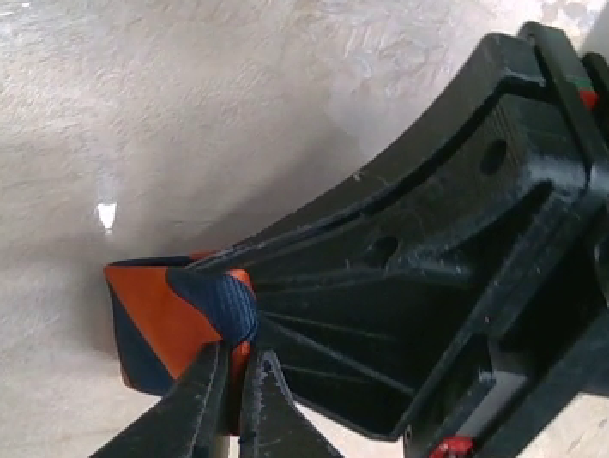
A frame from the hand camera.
Of the spot at x=136, y=156 and the spot at x=584, y=100, which lies nearer to the camera? The spot at x=584, y=100.
How far does the camera sit from the spot at x=494, y=19? About 260 mm.
When you look at this picture and think about how far things are from the camera, which would you say is nearer, the spot at x=405, y=258 or the spot at x=35, y=148? The spot at x=405, y=258.
the depth at the spot at x=35, y=265? About 176 mm.
The spot at x=606, y=335: more than 70 mm from the lens or not? Answer yes or no. Yes.
